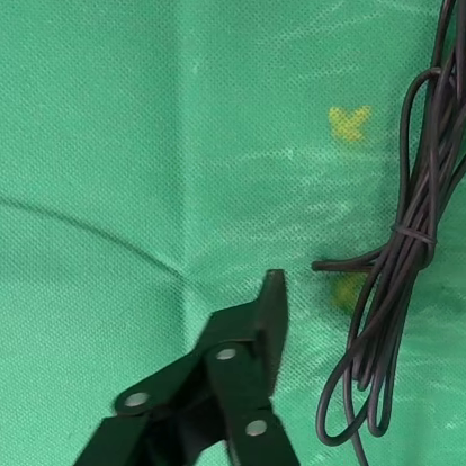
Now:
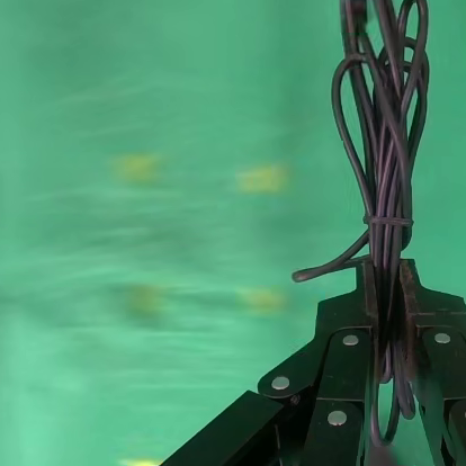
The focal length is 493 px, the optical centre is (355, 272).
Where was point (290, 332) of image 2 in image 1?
out of view
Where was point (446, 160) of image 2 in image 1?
out of view
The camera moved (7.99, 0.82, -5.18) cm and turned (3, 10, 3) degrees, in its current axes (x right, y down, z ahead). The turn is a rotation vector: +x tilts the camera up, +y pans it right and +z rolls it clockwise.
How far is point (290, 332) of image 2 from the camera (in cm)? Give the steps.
In image 1: out of view, so can't triangulate
Depth by eye ≈ 25.5 cm
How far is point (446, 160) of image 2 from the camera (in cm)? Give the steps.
In image 1: out of view, so can't triangulate
Depth by eye ≈ 25.9 cm
